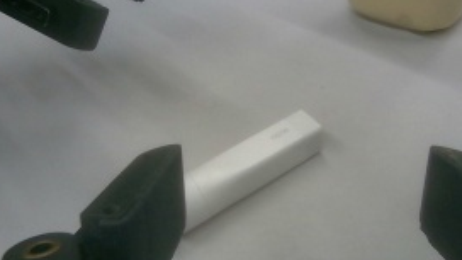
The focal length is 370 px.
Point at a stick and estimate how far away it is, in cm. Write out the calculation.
Location: (250, 167)
Edge pixels: (232, 146), (259, 189)
Size in pixels = sqrt((259 - 232)^2 + (189 - 146)^2) = 51 px
True size ≈ 2.5 cm
Distance from the camera = focal length * true size / size in pixels = 370 * 2.5 / 51 = 18.1 cm
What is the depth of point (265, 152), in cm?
18.1
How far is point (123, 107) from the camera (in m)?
0.247
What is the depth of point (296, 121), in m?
0.194
